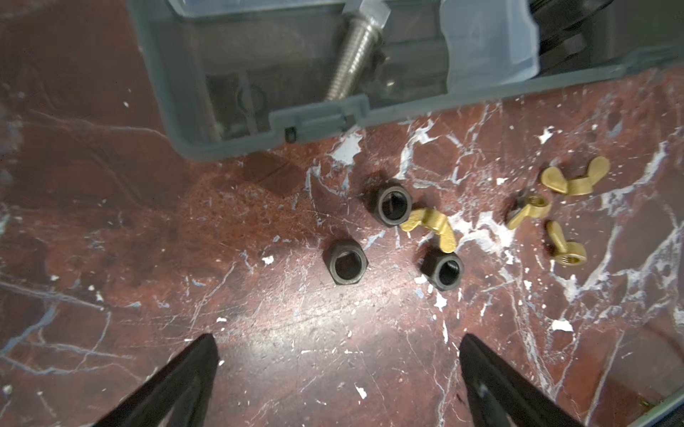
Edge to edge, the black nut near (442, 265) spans 27 mm.
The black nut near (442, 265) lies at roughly 166 mm from the camera.
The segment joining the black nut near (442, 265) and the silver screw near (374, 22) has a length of 141 mm.
